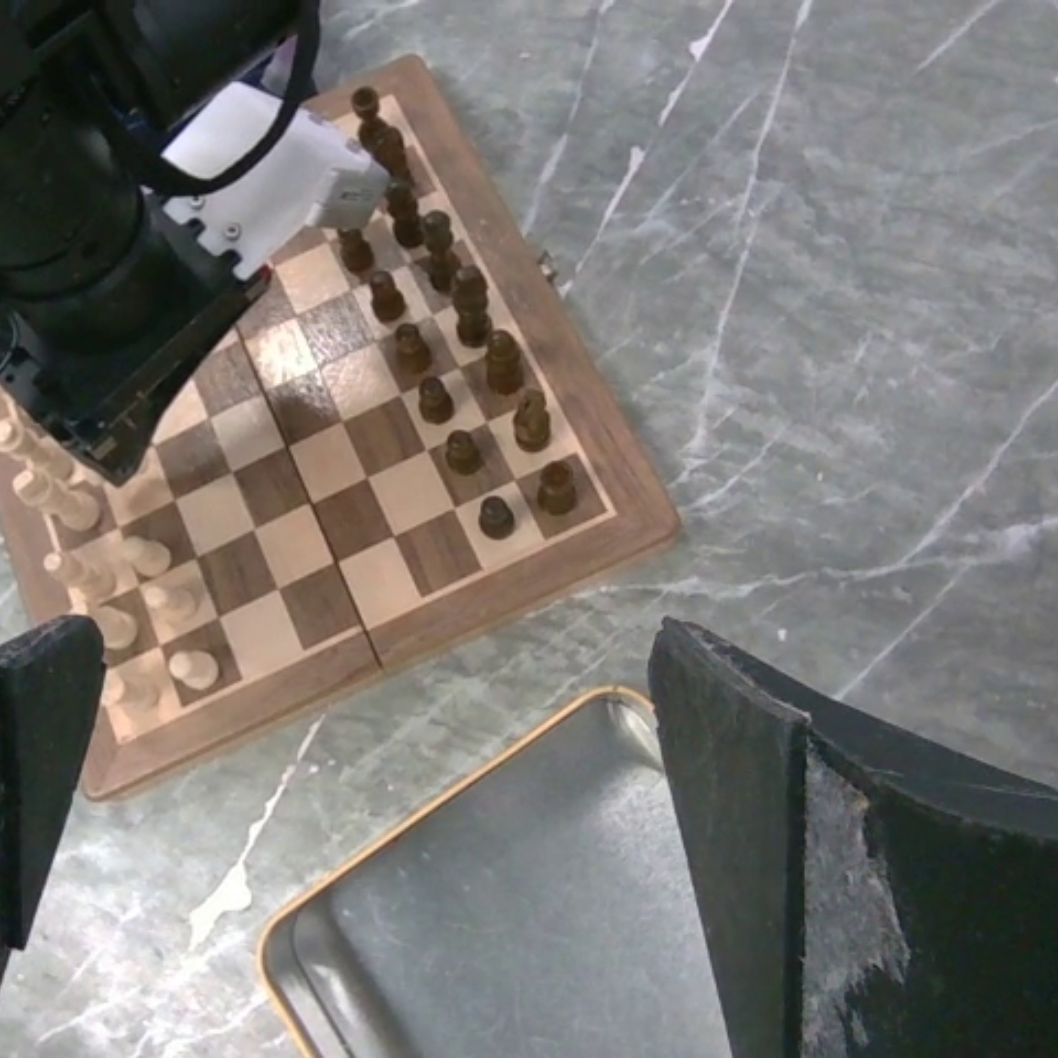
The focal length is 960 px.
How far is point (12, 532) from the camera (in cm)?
45.9
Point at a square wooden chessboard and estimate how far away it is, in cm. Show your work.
Pixel: (305, 505)
Opposite edges: (11, 560), (553, 289)
Size in pixels = √((553 − 11)² + (560 − 289)²) = 606 px
True size ≈ 28.8 cm
Depth = focal length × true size ÷ size in pixels = 960 × 28.8 ÷ 606 = 45.6 cm
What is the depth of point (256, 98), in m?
0.34
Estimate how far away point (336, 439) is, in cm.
44.6
